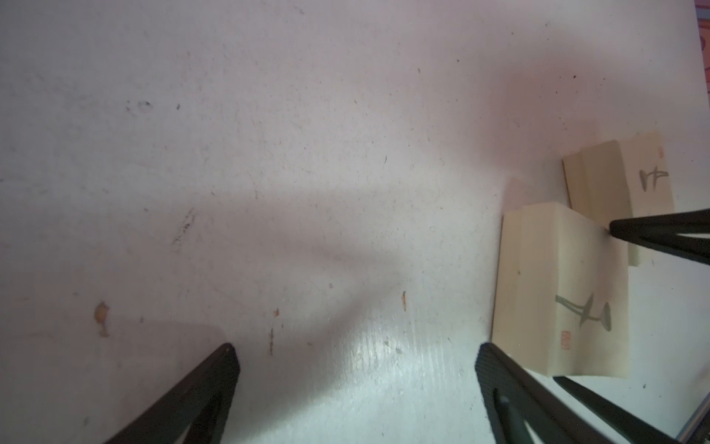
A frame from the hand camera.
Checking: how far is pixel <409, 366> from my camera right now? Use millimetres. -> Approximately 133 mm.
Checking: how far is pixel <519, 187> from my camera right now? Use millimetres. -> Approximately 180 mm.
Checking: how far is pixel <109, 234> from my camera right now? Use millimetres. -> Approximately 85 mm.
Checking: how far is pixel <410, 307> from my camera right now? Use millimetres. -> Approximately 135 mm.
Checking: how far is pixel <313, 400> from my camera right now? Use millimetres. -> Approximately 111 mm.
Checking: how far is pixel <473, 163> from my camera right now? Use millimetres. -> Approximately 160 mm.
